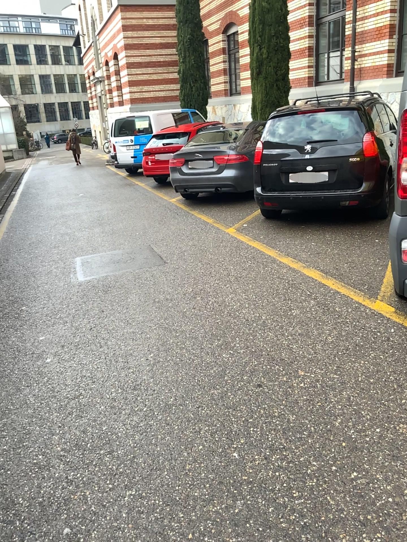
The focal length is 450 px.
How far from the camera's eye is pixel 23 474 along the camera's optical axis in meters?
2.20

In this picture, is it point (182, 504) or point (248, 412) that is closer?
point (182, 504)

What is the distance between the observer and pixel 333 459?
6.85 feet

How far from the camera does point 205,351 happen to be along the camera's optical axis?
318 cm

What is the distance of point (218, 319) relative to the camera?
3.65m

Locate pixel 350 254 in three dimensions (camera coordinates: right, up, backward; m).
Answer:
(1.57, 0.12, -4.80)

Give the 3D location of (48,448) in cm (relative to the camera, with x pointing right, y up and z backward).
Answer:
(-81, -96, -236)

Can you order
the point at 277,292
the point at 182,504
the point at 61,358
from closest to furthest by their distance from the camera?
the point at 182,504 → the point at 61,358 → the point at 277,292

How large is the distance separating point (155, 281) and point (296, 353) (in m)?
2.03

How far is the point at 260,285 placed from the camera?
423 centimetres

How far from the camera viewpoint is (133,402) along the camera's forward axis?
8.77 feet

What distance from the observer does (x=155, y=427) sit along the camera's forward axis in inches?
95.7

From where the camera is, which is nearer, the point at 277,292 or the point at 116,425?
the point at 116,425

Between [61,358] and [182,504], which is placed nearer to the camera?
[182,504]

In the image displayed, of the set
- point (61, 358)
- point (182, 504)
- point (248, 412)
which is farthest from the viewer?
point (61, 358)

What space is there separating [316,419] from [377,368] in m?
0.63

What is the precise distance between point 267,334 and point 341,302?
80 cm

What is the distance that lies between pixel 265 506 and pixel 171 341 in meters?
1.64

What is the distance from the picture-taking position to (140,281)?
15.4 ft

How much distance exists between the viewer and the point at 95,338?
11.6 ft

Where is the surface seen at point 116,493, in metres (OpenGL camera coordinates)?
(-0.39, -1.02, -2.02)

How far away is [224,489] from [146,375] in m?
1.11

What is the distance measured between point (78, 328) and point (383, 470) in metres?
2.57
